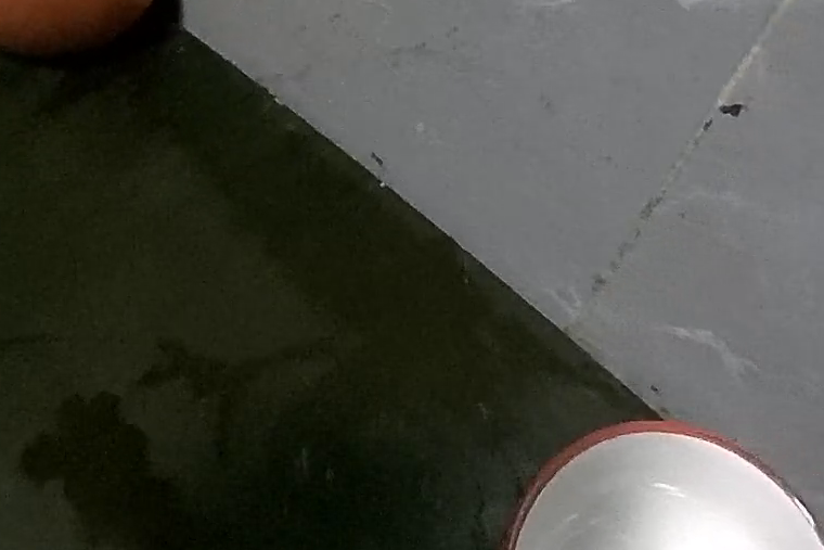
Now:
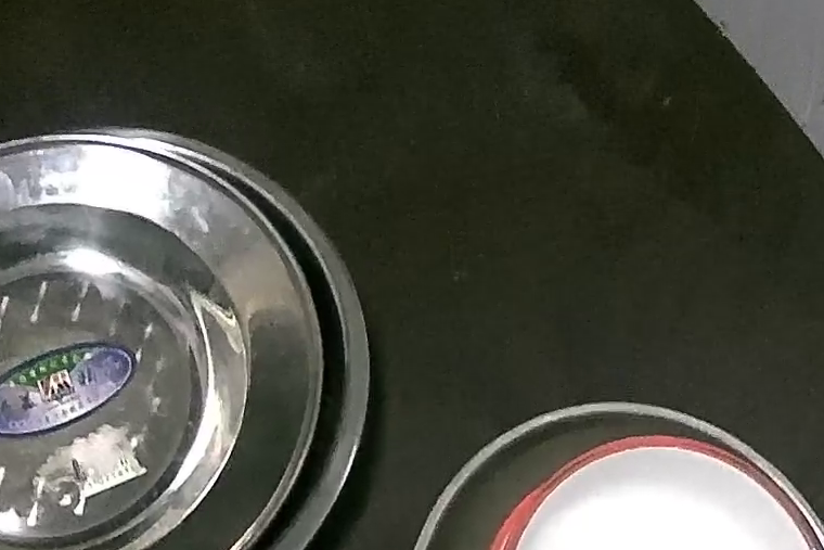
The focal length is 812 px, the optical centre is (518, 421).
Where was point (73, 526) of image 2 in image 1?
out of view
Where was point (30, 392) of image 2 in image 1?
out of view
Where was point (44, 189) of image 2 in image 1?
out of view
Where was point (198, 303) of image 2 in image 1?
out of view
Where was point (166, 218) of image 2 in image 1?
out of view
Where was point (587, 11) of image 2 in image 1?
[112, 286]
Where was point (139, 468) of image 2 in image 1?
out of view
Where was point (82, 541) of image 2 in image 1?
out of view
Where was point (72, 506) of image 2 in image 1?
out of view
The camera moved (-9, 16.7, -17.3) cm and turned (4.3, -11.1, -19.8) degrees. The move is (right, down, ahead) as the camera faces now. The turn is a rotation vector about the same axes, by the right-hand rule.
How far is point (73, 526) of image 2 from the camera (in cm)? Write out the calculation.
Same point in image 1: out of view, so can't triangulate
Estimated depth ≈ 19.6 cm
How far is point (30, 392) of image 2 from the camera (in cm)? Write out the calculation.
Same point in image 1: out of view, so can't triangulate
Estimated depth ≈ 20.7 cm
